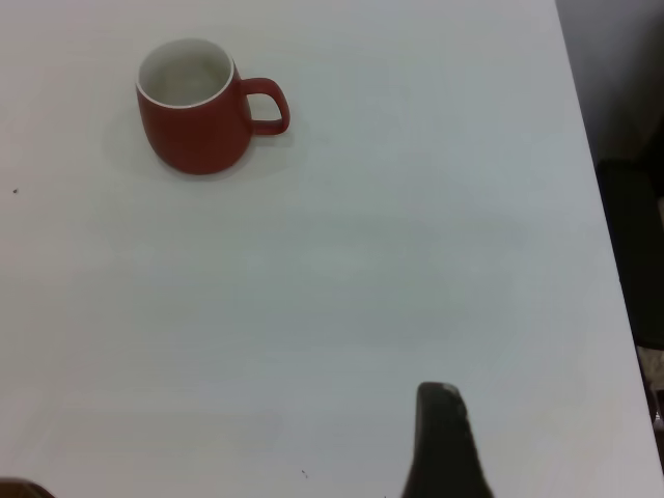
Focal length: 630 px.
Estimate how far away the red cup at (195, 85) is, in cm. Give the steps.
Actual size ≈ 11.2 cm
Edges: (168, 43), (240, 156)
Size in the image = √((240 - 168)² + (156 - 43)²) = 134 px
Distance from the camera = focal length · actual size / size in the image = 630 · 11.2 / 134 = 52.7 cm
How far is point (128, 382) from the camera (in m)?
0.479
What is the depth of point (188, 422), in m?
0.465
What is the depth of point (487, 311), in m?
0.507
